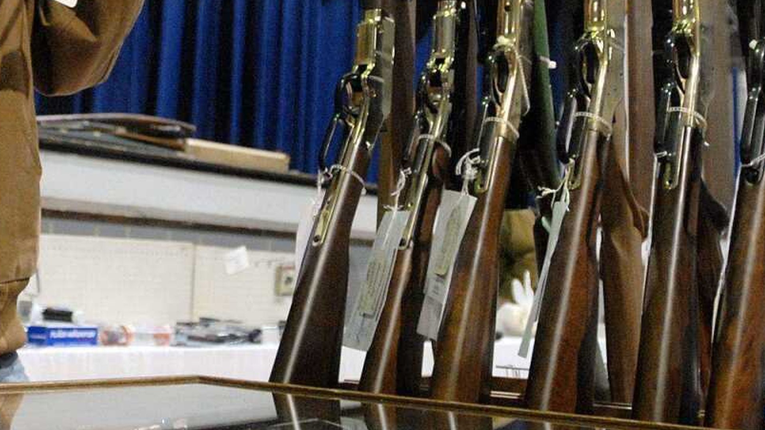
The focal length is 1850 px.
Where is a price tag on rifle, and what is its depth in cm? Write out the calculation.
Position in the image: (544, 273)
Opposite edges: (523, 356), (564, 193)
Size in the image = sqrt((564 - 523)^2 + (356 - 193)^2) = 168 px
Real size ≈ 17.9 cm
Distance = focal length * real size / size in the image = 1850 * 17.9 / 168 = 197.1 cm
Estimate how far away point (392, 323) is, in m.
1.98
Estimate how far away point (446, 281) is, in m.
1.95
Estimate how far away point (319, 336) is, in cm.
200.6
